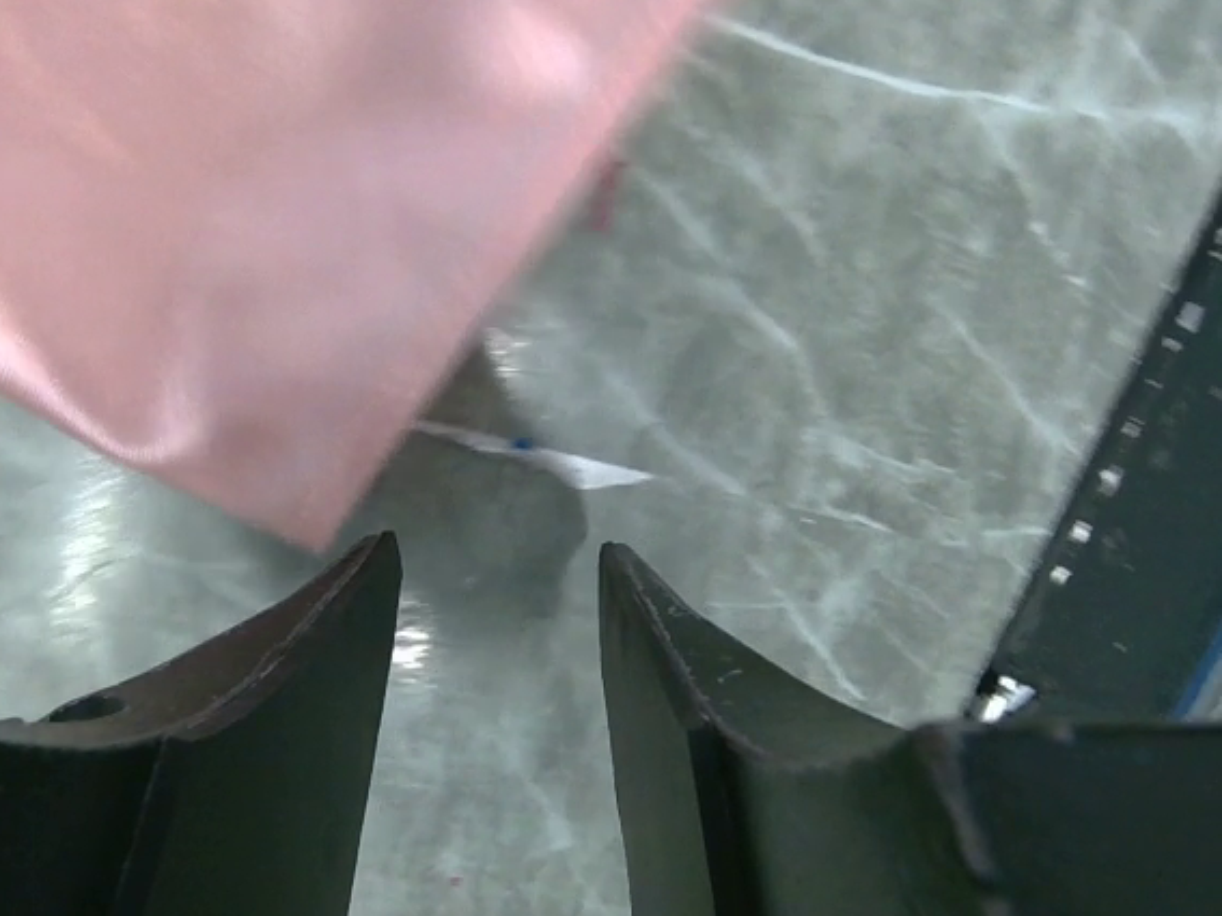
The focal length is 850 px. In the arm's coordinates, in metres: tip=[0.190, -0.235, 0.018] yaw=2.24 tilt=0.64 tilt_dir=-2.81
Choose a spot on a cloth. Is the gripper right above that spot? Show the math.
Cloth: pixel (210, 195)
Where the gripper would land: (485, 538)
Gap right in the image ~ -0.043 m
Gap up in the image ~ 0.061 m
Image right, in the arm's axes = (cos(yaw), sin(yaw)) = (cos(2.24), sin(2.24)) = (-0.620, 0.784)
Image up, in the arm's axes = (-sin(yaw), cos(yaw)) = (-0.784, -0.620)
Move = gap right * image right + gap up * image up = -0.043 * (-0.620, 0.784) + 0.061 * (-0.784, -0.620) = (-0.021, -0.072) m
Target = tip + move = (0.190, -0.235) + (-0.021, -0.072) = (0.169, -0.307) m
Length of the move = sqrt((-0.021)**2 + (-0.072)**2) = 0.075 m
Lined up (within 0.02 m)? 0.075 >= 0.02, so no
